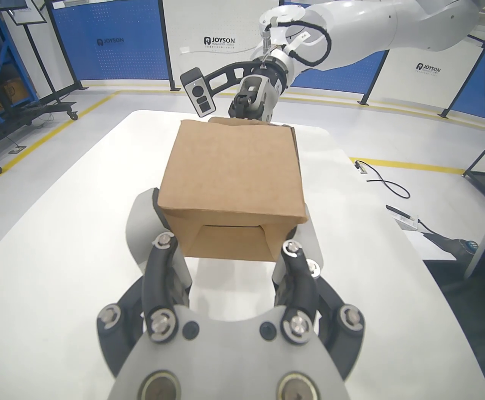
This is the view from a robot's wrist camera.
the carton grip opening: 3 inches
